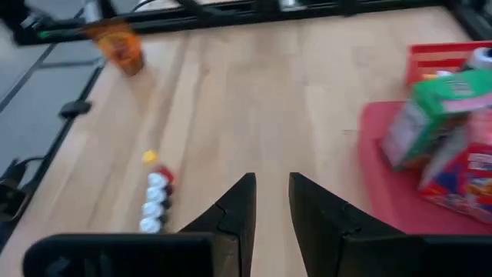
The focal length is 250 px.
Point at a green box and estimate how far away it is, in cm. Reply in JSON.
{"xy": [448, 96], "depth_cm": 23.1}
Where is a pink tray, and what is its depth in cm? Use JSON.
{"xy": [410, 214], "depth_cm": 28.9}
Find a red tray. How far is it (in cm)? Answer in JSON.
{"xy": [431, 58], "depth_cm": 37.4}
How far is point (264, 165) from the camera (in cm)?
35.2
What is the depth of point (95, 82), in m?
0.510
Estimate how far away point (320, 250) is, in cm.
7.1
